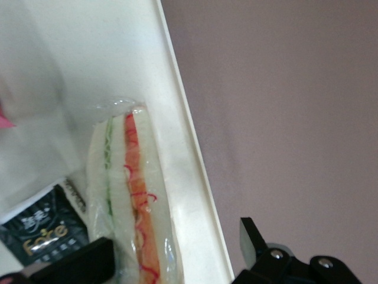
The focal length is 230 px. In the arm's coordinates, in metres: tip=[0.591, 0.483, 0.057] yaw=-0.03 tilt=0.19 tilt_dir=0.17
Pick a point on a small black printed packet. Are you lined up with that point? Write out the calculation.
Small black printed packet: pixel (42, 231)
Spot straight below the gripper: (169, 193)
Error right in the picture ≈ -0.098 m
Error up in the picture ≈ -0.013 m
Picture right, in the arm's axes = (cos(yaw), sin(yaw)) = (cos(-0.03), sin(-0.03)) = (1.000, -0.030)
Picture up, in the arm's axes = (-sin(yaw), cos(yaw)) = (0.030, 1.000)
Move = error right * picture right + error up * picture up = -0.098 * (1.000, -0.030) + (-0.013) * (0.030, 1.000) = (-0.098, -0.010) m
Goal = tip + move = (0.591, 0.483) + (-0.098, -0.010) = (0.493, 0.473) m
Distance to move = sqrt((-0.098)^2 + (-0.010)^2) = 0.099 m
Lined up (within 0.02 m)? 0.099 >= 0.02, so no
